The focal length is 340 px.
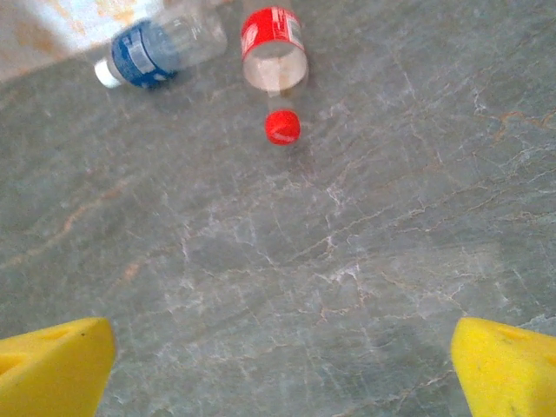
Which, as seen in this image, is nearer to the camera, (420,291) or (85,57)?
(420,291)

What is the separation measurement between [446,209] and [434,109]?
0.093 m

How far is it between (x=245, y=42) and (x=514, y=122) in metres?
0.242

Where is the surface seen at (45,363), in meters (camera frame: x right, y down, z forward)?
(-0.048, 0.032, 0.069)

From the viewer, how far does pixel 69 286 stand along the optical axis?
0.345 meters

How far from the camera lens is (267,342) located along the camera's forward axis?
265 mm

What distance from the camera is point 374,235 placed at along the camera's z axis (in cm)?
27.1

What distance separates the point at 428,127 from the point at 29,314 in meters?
0.432

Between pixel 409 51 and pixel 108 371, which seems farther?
pixel 409 51

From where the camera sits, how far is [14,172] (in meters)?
0.443

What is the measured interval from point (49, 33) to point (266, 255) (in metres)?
0.467

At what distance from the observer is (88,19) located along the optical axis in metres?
0.462

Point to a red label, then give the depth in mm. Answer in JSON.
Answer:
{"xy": [271, 25], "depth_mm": 306}

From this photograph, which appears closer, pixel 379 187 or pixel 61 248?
pixel 379 187

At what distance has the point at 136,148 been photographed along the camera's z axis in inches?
15.30

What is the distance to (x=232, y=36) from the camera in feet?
1.344

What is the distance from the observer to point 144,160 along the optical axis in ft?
1.239

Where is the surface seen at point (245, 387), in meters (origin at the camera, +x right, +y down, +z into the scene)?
(-0.028, 0.139, 0.258)
